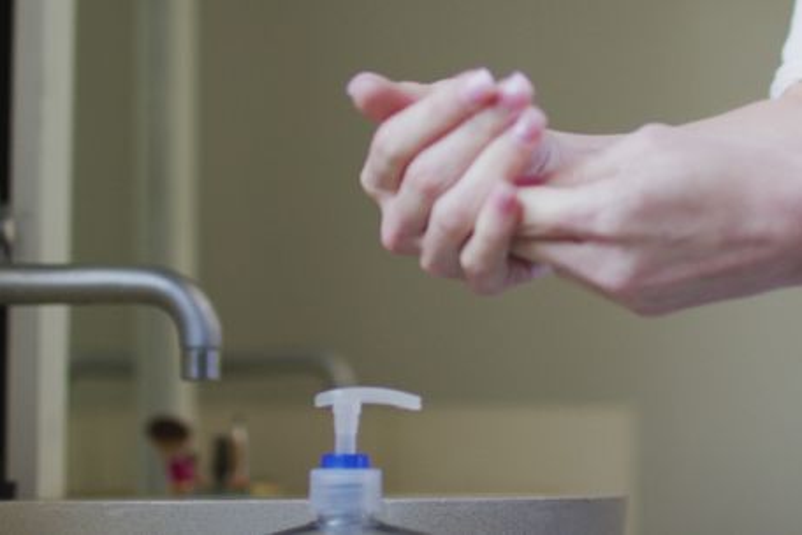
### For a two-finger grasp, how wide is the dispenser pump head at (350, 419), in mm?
48 millimetres.

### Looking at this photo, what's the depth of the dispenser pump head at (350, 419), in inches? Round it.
48 inches.

